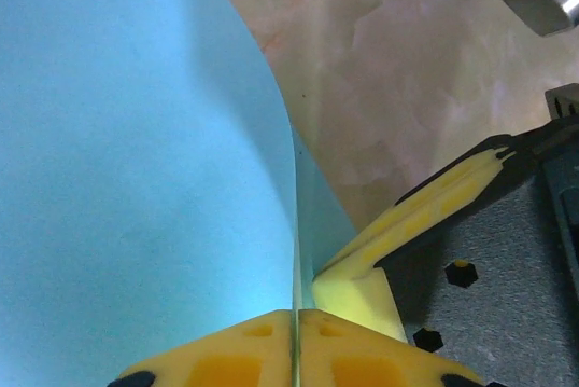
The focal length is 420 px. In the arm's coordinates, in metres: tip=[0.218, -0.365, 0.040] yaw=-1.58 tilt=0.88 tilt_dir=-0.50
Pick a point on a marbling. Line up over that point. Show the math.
Marbling: pixel (403, 63)
Going straight down, the gripper lands at: (252, 297)
Offset right in the picture ≈ 0.059 m
Offset up in the picture ≈ 0.086 m
Picture right, in the arm's axes = (cos(yaw), sin(yaw)) = (cos(-1.58), sin(-1.58)) = (-0.009, -1.000)
Picture up, in the arm's axes = (-sin(yaw), cos(yaw)) = (1.000, -0.009)
Move = offset right * picture right + offset up * picture up = 0.059 * (-0.009, -1.000) + 0.086 * (1.000, -0.009) = (0.085, -0.060) m
Target = tip + move = (0.218, -0.365) + (0.085, -0.060) = (0.303, -0.425) m
Distance to move = sqrt(0.085^2 + (-0.060)^2) = 0.104 m
Lined up before the move (within 0.02 m)? 0.104 >= 0.02, so no
